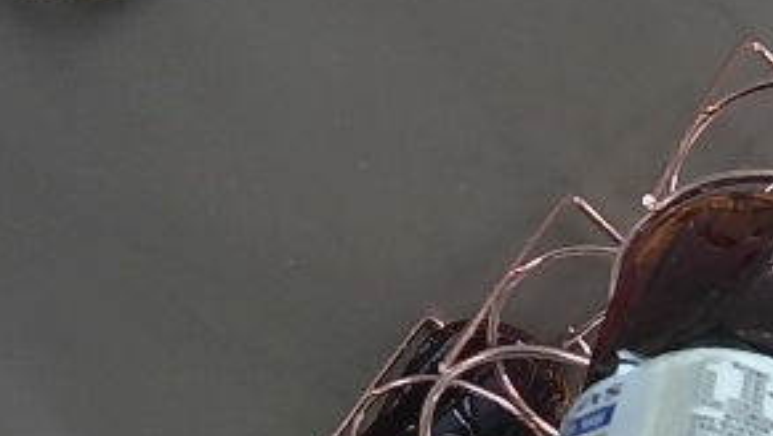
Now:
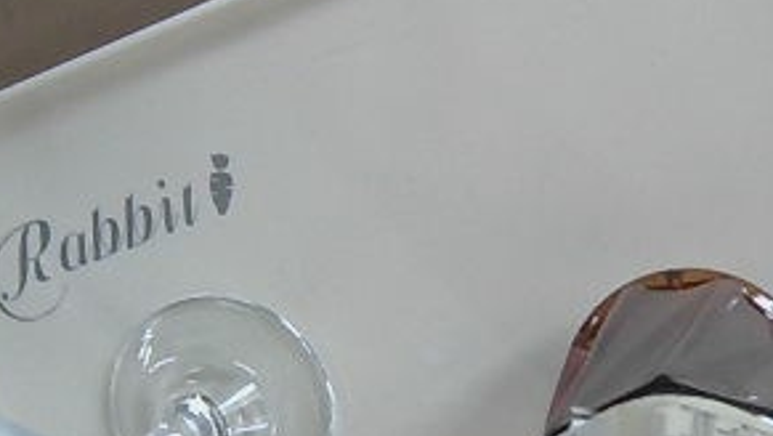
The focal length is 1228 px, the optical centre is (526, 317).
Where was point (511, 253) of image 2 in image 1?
out of view
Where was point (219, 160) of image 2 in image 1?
out of view
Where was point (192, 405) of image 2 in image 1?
out of view
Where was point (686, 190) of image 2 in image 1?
out of view
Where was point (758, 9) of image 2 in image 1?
out of view
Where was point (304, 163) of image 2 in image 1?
out of view
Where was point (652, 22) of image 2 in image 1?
out of view
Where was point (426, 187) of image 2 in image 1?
out of view
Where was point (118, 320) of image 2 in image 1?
out of view
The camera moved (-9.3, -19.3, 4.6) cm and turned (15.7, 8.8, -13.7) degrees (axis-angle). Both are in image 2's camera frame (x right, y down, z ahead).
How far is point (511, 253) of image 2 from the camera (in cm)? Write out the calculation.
In image 1: out of view, so can't triangulate
Estimated depth ≈ 33.8 cm
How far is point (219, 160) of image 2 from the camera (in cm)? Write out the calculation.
In image 1: out of view, so can't triangulate
Estimated depth ≈ 34.8 cm
